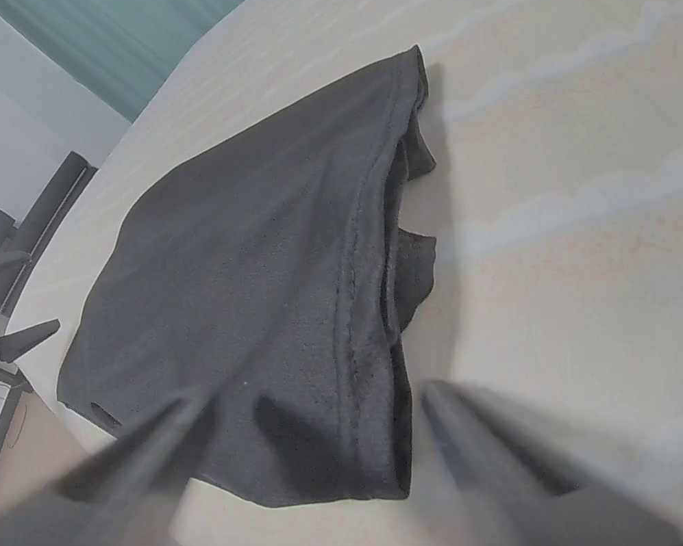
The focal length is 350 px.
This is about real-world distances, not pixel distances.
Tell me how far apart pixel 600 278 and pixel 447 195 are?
6.6 centimetres

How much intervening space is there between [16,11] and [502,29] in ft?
9.756

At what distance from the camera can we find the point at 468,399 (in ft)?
0.324

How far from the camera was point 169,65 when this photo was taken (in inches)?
71.01

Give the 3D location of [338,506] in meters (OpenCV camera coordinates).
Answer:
(0.000, 0.076, 0.107)

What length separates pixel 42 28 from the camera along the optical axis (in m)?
1.507

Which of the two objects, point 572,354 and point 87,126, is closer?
point 572,354

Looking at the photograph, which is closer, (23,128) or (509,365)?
(509,365)

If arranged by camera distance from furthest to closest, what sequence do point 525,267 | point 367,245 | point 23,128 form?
1. point 23,128
2. point 367,245
3. point 525,267

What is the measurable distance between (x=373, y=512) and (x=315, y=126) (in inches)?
7.28

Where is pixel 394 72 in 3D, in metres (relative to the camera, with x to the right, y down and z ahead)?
(0.031, -0.106, 0.170)

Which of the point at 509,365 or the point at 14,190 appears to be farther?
the point at 14,190

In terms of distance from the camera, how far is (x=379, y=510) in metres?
0.099

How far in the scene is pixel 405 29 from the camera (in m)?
0.220

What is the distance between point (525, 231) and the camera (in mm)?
111

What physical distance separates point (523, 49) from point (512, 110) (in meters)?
0.044

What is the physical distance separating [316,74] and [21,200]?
2756 mm

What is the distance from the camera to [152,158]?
0.504 m

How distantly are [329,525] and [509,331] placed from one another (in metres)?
0.082

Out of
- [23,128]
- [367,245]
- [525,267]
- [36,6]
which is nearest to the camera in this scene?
[525,267]

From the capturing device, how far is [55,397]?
29.5 cm

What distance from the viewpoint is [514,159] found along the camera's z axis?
12.4 centimetres

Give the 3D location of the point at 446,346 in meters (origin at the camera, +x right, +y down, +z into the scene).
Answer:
(0.033, 0.024, 0.111)
